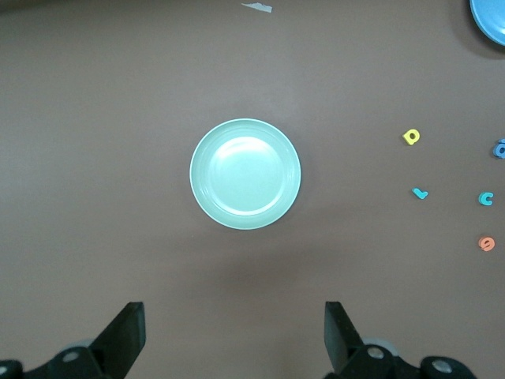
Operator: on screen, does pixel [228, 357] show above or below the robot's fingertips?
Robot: below
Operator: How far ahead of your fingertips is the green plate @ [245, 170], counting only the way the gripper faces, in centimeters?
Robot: 40.1cm
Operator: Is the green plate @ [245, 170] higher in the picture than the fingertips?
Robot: yes
